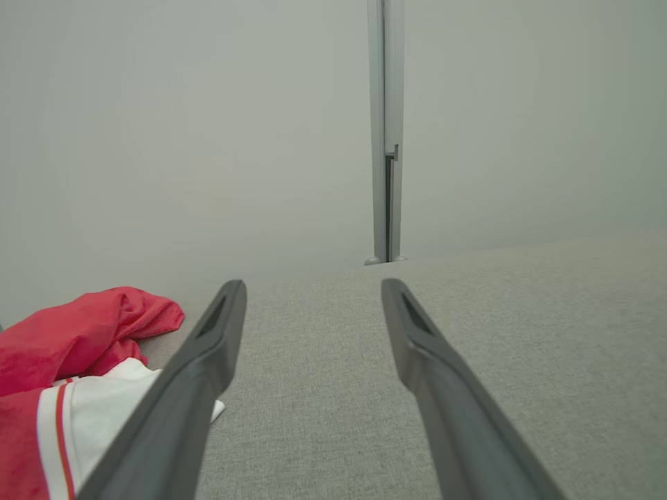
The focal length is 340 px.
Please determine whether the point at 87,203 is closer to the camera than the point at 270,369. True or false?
False.
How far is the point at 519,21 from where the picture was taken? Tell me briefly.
26.4 inches, roughly.
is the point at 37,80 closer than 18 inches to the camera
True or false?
False.
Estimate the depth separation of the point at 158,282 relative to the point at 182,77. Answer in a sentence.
I'd say 5.7 inches.
